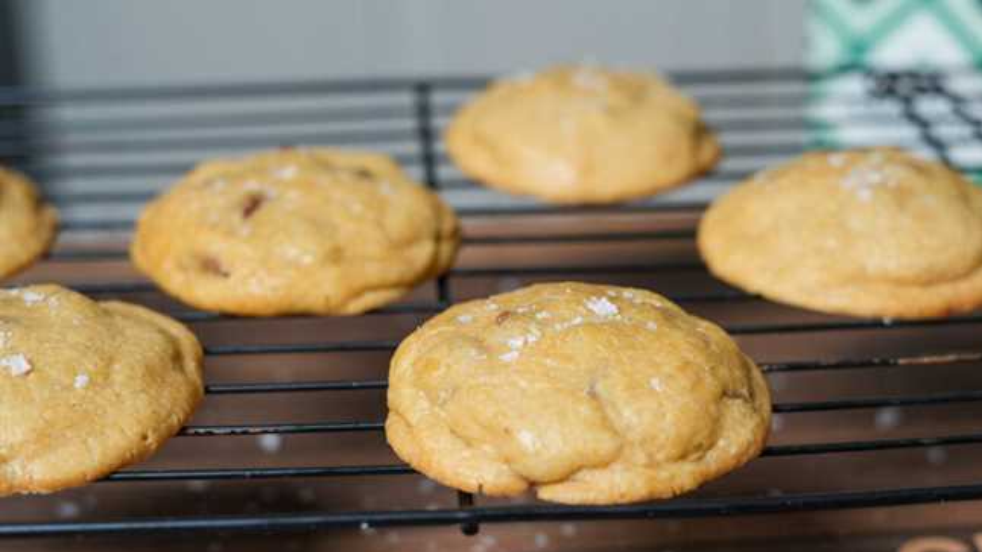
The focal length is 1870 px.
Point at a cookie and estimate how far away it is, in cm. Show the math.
Position in the image: (575, 396)
Edges: (389, 393), (769, 402)
Apparent span = sqrt((769 - 389)**2 + (402 - 393)**2) = 380 px
Physical span ~ 8.4 cm
Depth = focal length * physical span / apparent span = 1870 * 8.4 / 380 = 41.3 cm
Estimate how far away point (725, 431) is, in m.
0.418
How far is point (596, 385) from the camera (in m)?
0.412
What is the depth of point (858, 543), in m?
0.479
